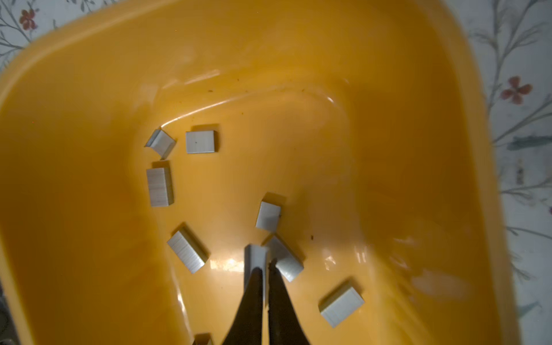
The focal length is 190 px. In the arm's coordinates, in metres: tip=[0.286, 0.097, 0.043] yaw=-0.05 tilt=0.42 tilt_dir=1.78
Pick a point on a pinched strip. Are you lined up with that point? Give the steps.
Pinched strip: at (254, 256)
Going straight down, the gripper lands at: (268, 250)
Gap right in the picture ~ -0.009 m
Gap up in the picture ~ -0.005 m
Picture right, in the arm's axes = (cos(yaw), sin(yaw)) = (cos(-0.05), sin(-0.05)) = (0.999, -0.050)
Picture up, in the arm's axes = (-sin(yaw), cos(yaw)) = (0.050, 0.999)
Move = gap right * picture right + gap up * picture up = -0.009 * (0.999, -0.050) + (-0.005) * (0.050, 0.999) = (-0.009, -0.005) m
Target = tip + move = (0.286, 0.097) + (-0.009, -0.005) = (0.277, 0.092) m
Distance to move = sqrt((-0.009)**2 + (-0.005)**2) = 0.010 m
Lined up (within 0.02 m)? 0.010 < 0.02, so yes
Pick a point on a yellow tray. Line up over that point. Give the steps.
Yellow tray: at (89, 89)
Going straight down, the gripper lands at: (268, 250)
Gap right in the picture ~ -0.075 m
Gap up in the picture ~ 0.082 m
Picture right, in the arm's axes = (cos(yaw), sin(yaw)) = (cos(-0.05), sin(-0.05)) = (0.999, -0.050)
Picture up, in the arm's axes = (-sin(yaw), cos(yaw)) = (0.050, 0.999)
Move = gap right * picture right + gap up * picture up = -0.075 * (0.999, -0.050) + 0.082 * (0.050, 0.999) = (-0.071, 0.086) m
Target = tip + move = (0.286, 0.097) + (-0.071, 0.086) = (0.215, 0.183) m
Distance to move = sqrt((-0.071)**2 + 0.086**2) = 0.112 m
Lined up to begin with (within 0.02 m)? 0.112 >= 0.02, so no
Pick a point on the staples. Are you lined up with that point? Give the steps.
Staples: at (200, 141)
Going straight down, the gripper lands at: (268, 250)
Gap right in the picture ~ -0.042 m
Gap up in the picture ~ 0.064 m
Picture right, in the arm's axes = (cos(yaw), sin(yaw)) = (cos(-0.05), sin(-0.05)) = (0.999, -0.050)
Picture up, in the arm's axes = (-sin(yaw), cos(yaw)) = (0.050, 0.999)
Move = gap right * picture right + gap up * picture up = -0.042 * (0.999, -0.050) + 0.064 * (0.050, 0.999) = (-0.039, 0.066) m
Target = tip + move = (0.286, 0.097) + (-0.039, 0.066) = (0.247, 0.163) m
Distance to move = sqrt((-0.039)**2 + 0.066**2) = 0.077 m
Lined up (within 0.02 m)? 0.077 >= 0.02, so no
